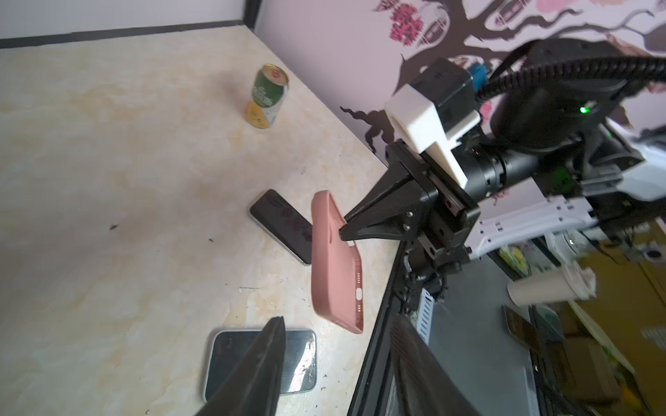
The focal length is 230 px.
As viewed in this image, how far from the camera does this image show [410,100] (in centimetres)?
14.6

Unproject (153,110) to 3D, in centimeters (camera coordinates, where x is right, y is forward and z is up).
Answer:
(-32.3, 41.2, 14.8)

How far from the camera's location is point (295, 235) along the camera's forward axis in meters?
0.438

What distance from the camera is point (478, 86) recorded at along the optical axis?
153 millimetres

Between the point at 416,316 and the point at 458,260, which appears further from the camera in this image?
the point at 416,316

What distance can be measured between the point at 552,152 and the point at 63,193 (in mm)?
554

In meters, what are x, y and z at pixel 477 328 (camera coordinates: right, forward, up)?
(0.367, 0.600, -0.312)

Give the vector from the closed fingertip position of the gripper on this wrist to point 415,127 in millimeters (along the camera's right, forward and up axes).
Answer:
(49, 47, 91)

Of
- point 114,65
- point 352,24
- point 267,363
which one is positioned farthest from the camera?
point 352,24

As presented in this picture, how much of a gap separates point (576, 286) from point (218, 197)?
3.044ft

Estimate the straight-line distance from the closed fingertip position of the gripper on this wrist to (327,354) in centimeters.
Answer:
33.4

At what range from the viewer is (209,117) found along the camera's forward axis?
0.469 meters

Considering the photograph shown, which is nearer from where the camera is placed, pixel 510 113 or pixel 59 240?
pixel 510 113

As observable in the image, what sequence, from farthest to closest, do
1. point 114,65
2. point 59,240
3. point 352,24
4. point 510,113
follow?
point 352,24 → point 114,65 → point 59,240 → point 510,113

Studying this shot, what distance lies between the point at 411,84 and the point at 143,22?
65.7 cm

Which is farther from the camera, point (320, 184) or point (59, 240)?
point (320, 184)

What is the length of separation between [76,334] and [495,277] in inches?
38.36

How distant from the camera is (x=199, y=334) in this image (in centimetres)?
30.1

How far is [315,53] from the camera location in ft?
2.411

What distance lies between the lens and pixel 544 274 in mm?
716

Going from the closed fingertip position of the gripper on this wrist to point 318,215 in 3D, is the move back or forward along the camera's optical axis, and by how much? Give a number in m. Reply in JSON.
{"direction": "forward", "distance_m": 0.058}

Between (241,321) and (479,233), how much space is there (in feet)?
1.446

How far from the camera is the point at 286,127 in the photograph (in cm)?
57.8

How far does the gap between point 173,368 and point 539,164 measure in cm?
44.9

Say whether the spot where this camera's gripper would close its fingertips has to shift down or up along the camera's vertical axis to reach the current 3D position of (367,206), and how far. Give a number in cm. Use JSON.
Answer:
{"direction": "up", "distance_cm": 4.4}

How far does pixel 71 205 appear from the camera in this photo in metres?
0.293

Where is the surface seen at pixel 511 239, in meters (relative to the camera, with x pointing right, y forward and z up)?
(0.325, 0.431, -0.070)
